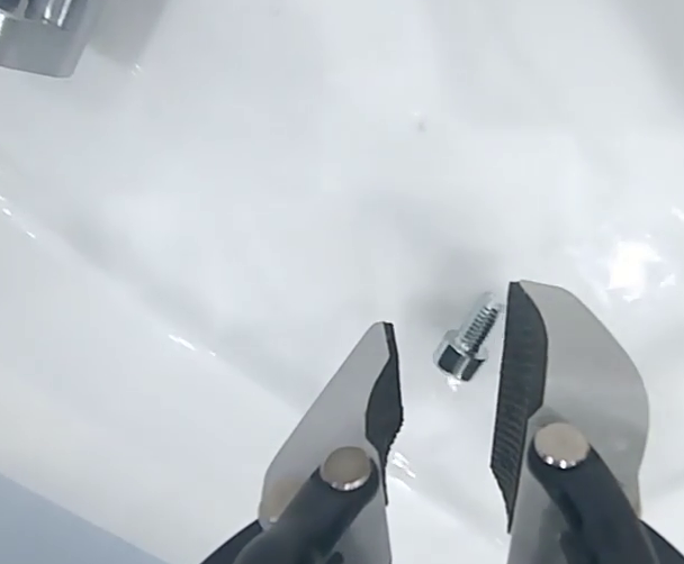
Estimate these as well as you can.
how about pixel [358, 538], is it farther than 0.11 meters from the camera No.
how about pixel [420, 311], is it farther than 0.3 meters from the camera No.
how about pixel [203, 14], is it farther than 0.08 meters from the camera Yes.
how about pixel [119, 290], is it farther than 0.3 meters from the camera No.
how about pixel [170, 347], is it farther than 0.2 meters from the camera No.
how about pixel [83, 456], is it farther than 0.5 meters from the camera No.
